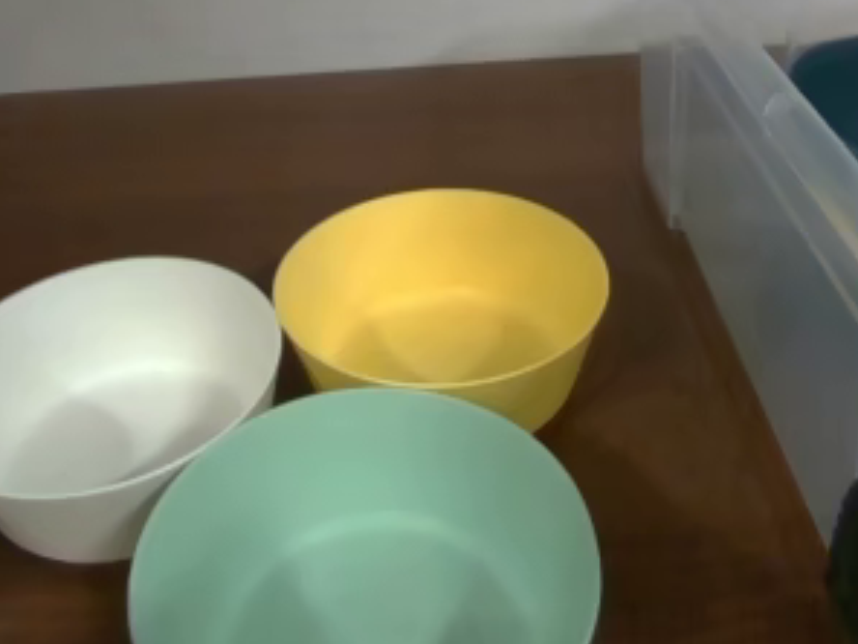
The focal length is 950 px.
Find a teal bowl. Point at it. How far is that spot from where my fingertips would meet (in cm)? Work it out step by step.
Where the fingertips would meet: pixel (386, 532), depth: about 9.5 cm
Teal bowl: pixel (363, 587), depth: about 27.9 cm
Forward = object depth - fingertip depth = 27.9 - 9.5 = 18.4 cm
Right of the fingertips: about -0.8 cm
Down from the fingertips: about 8.2 cm
Total distance = sqrt(forward^2 + right^2 + down^2) = sqrt(18.4^2 + (-0.8)^2 + 8.2^2) = 20.2 cm
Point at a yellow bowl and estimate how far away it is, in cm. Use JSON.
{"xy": [444, 285], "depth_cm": 39.8}
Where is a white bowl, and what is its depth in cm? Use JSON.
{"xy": [111, 369], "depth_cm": 36.5}
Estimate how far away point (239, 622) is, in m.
0.269
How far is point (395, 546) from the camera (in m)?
0.289
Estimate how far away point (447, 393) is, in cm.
29.1
